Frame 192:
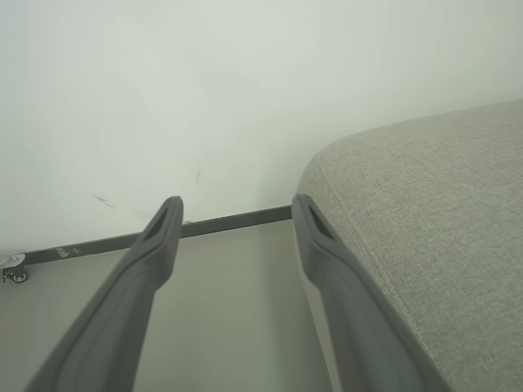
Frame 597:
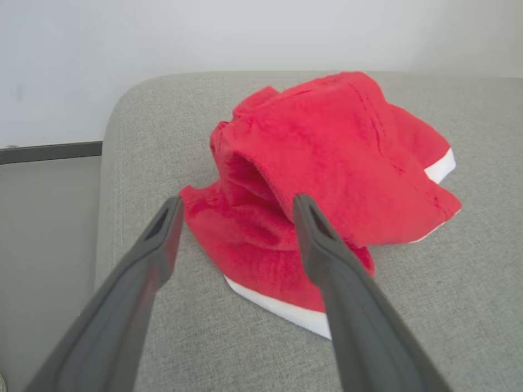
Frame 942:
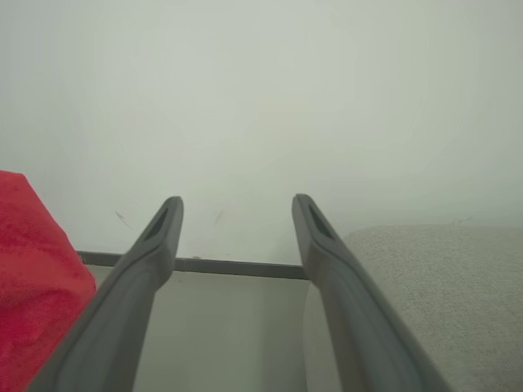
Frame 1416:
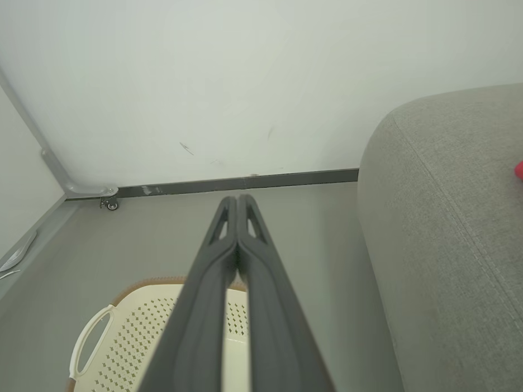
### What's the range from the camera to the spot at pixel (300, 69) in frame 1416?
64.3 centimeters

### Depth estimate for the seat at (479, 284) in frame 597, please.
22.5 centimeters

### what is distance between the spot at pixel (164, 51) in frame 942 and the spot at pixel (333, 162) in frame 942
38.3 centimeters

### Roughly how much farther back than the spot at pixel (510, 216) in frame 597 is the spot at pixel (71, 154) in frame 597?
28.7 centimeters

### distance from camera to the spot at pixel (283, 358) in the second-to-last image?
57.1 centimeters

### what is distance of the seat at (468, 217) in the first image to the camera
22.5 centimeters

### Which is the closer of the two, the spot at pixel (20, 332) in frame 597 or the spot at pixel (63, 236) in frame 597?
The spot at pixel (20, 332) in frame 597

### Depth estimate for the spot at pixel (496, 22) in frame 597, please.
70.4 centimeters

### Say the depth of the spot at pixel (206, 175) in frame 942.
60.3 centimeters

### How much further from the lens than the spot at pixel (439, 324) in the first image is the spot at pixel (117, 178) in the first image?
43.7 centimeters

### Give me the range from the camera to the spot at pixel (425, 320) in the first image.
19.2 centimeters

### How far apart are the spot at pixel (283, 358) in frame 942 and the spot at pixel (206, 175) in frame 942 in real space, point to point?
40.9 centimeters

